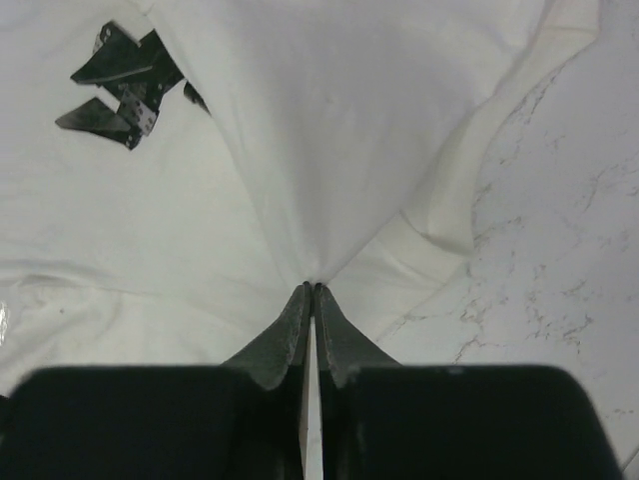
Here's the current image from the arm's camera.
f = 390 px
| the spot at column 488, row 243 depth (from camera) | 27 cm |
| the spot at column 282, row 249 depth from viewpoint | 28 cm |
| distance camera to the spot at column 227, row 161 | 27 cm |
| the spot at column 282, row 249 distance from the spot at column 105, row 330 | 16 cm |
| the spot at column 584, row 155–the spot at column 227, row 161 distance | 24 cm |
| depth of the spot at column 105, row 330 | 31 cm |
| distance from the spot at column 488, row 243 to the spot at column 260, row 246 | 16 cm |
